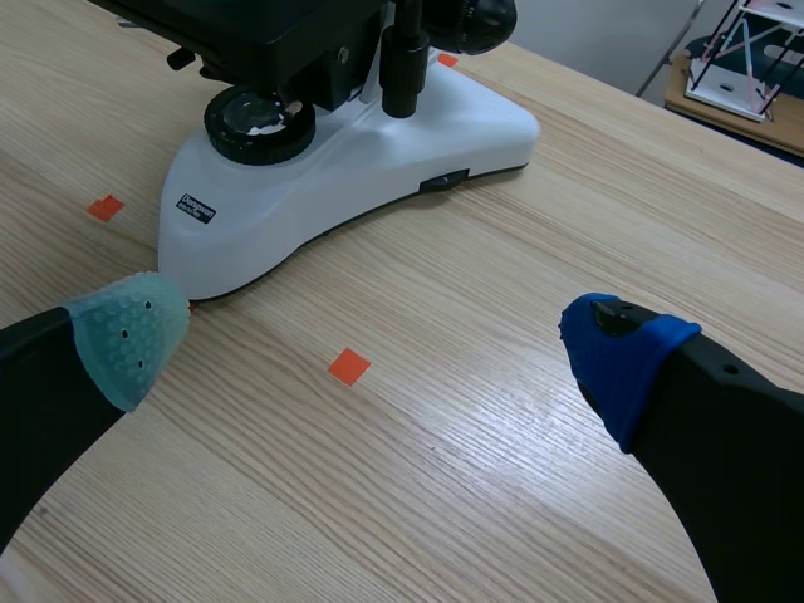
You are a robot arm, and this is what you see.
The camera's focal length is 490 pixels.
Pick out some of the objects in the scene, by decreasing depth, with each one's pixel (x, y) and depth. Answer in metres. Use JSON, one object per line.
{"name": "white rack", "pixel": [748, 96], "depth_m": 0.997}
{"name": "orange tape square", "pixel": [103, 209], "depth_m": 0.351}
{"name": "white and black microscope", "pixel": [332, 113], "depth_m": 0.316}
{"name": "orange tape square", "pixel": [348, 367], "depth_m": 0.307}

